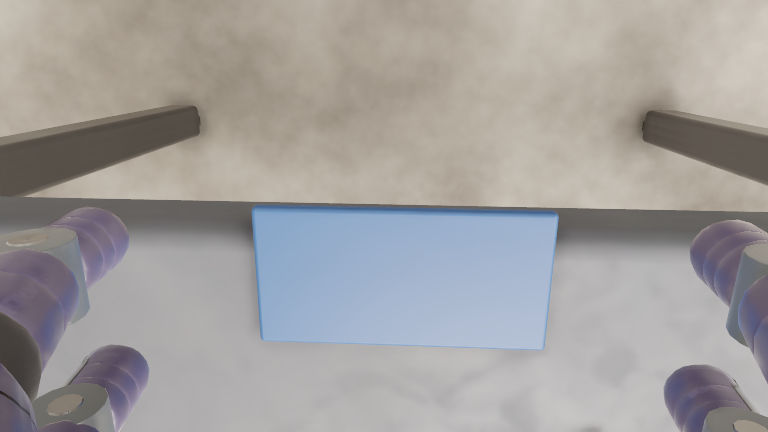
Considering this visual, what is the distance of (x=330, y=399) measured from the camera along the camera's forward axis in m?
0.23

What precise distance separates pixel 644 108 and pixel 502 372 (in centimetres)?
88.9

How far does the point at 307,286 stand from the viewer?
212mm

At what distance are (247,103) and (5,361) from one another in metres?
0.97

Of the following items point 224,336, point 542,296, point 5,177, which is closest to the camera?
point 542,296

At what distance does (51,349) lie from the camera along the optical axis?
0.10 meters

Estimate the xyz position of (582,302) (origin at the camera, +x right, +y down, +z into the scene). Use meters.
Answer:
(0.082, 0.036, 0.213)

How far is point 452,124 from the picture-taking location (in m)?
0.98

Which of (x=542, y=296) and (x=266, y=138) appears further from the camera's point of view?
(x=266, y=138)

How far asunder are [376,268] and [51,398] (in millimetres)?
114

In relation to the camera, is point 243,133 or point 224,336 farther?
point 243,133

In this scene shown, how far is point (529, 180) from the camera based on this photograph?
1007mm

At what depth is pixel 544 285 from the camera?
0.675 feet

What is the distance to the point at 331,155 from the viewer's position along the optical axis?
1015mm

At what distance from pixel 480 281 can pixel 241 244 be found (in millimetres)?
99

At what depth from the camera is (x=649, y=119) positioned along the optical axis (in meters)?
0.94

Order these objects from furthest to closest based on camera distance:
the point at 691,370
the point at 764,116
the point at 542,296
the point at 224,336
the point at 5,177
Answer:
the point at 764,116
the point at 5,177
the point at 224,336
the point at 542,296
the point at 691,370

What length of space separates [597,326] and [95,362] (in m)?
0.18

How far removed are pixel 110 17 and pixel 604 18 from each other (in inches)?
35.45

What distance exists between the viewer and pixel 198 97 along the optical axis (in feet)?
3.27

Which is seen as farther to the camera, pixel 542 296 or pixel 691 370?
pixel 542 296

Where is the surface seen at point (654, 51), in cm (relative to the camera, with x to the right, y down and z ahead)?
(48.5, -29.5, 92.7)

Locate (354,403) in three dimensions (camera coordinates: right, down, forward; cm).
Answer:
(-1.3, 8.5, 23.4)
